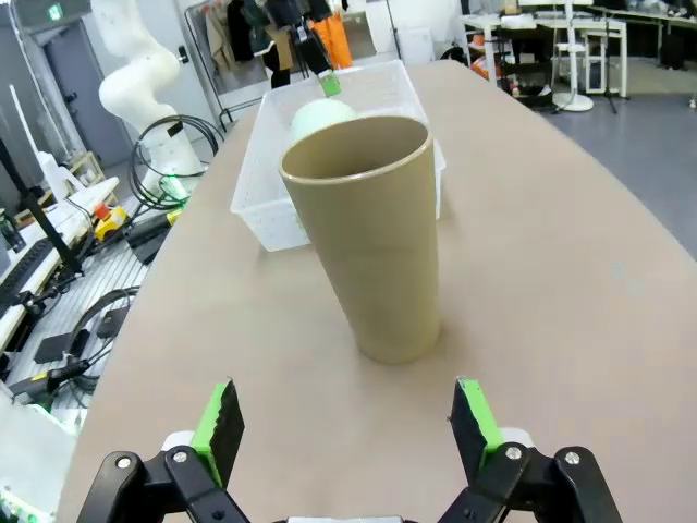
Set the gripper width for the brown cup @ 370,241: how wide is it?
71 mm.

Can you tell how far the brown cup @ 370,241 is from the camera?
199 mm.

